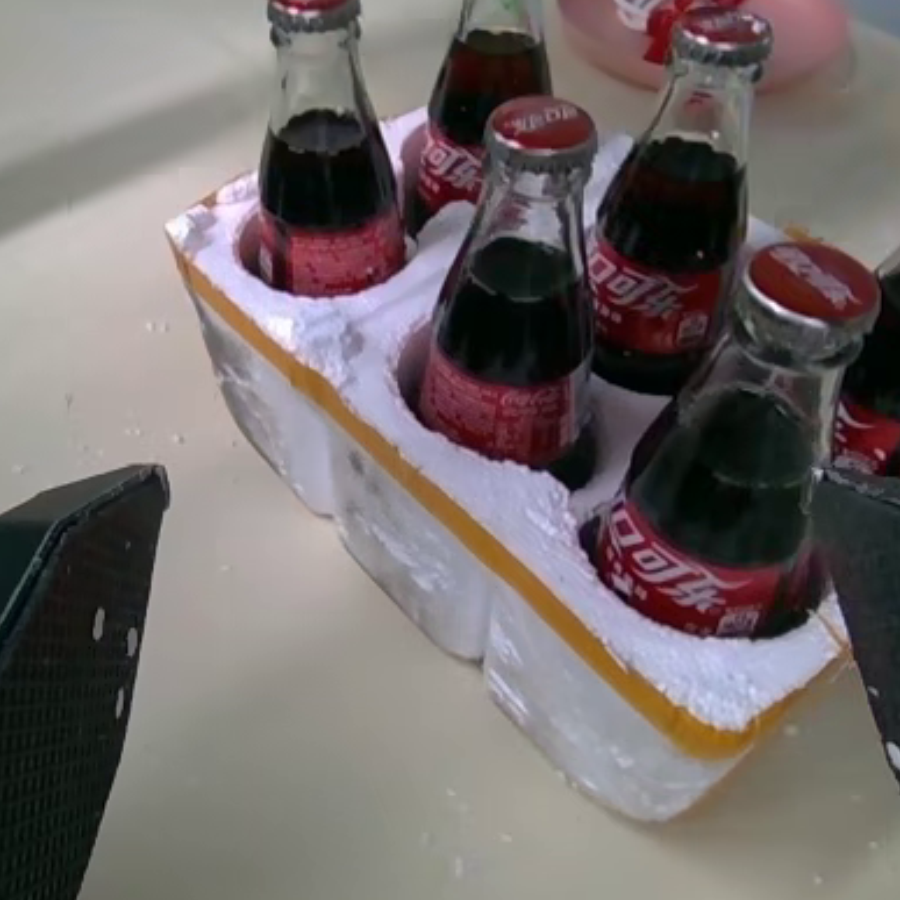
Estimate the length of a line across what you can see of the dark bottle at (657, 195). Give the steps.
Actual size ≈ 4.2 cm
Edge pixels: (609, 187), (744, 211)
Size in the image = √((744 - 609)² + (211 - 187)²) = 137 px
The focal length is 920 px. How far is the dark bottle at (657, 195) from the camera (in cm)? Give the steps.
Depth = focal length · actual size / size in the image = 920 · 4.2 / 137 = 28.2 cm
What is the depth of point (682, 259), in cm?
28.5
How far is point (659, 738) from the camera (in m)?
0.221
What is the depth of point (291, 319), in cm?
29.3
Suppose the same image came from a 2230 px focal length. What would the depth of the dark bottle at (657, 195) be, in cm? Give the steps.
Depth = focal length · actual size / size in the image = 2230 · 4.2 / 137 = 68.4 cm
